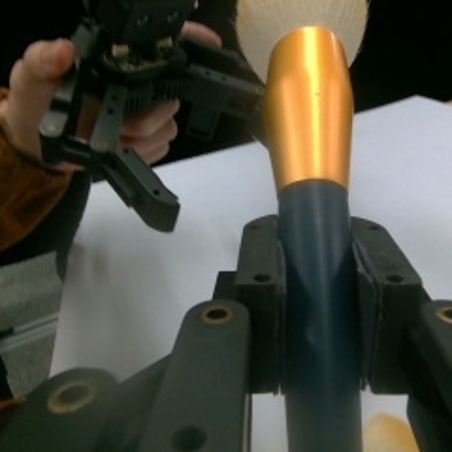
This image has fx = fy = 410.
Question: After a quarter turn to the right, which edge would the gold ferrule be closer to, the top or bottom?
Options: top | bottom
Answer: bottom

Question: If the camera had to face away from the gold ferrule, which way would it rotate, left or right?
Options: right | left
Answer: left

